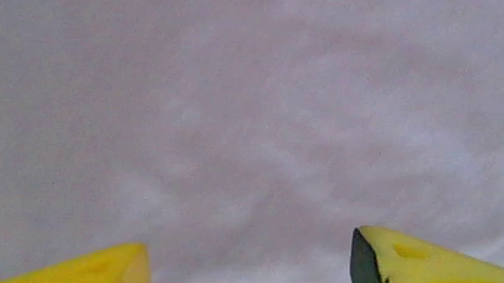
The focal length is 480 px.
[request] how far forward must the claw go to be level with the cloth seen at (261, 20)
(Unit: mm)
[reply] The cloth seen at (261, 20): 116 millimetres.
